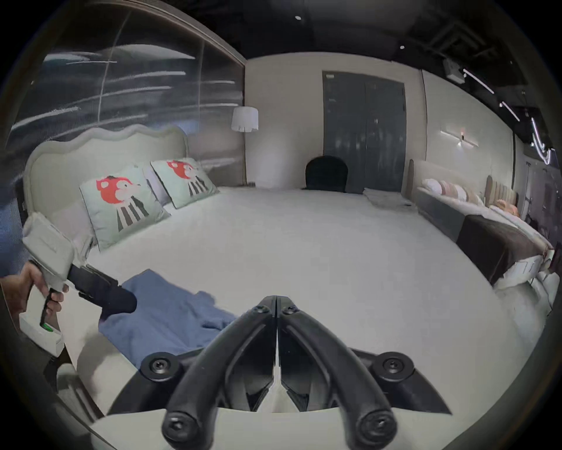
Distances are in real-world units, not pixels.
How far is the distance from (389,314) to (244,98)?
3.312 meters

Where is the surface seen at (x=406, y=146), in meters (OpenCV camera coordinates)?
(2.104, -1.337, 2.052)

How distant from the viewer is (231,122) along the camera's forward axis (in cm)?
216.1

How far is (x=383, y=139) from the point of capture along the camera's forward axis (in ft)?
7.028

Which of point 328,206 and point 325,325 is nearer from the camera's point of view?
point 325,325

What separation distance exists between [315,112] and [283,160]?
971mm

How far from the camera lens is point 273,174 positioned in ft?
9.062

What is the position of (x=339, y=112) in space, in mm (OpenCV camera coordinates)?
(930, -1814, 2148)

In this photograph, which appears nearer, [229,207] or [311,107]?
[229,207]

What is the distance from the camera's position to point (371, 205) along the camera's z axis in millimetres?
912

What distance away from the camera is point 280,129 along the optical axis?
8.048ft

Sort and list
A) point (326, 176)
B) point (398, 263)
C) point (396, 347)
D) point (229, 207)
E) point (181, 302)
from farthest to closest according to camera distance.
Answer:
point (326, 176) > point (229, 207) > point (398, 263) > point (181, 302) > point (396, 347)

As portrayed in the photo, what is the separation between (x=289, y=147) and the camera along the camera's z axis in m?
2.542

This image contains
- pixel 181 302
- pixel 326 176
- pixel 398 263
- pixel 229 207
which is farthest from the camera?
pixel 326 176

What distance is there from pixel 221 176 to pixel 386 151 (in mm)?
2620

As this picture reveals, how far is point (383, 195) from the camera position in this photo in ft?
3.326

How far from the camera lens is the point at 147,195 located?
66.3cm

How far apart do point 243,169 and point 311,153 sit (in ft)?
3.834

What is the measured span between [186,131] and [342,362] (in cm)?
199.7

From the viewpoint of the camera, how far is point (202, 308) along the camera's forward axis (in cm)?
27.5

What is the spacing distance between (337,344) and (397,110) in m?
3.263

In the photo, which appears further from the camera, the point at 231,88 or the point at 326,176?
the point at 231,88

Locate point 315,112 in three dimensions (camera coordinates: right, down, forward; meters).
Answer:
(0.560, -1.811, 2.238)
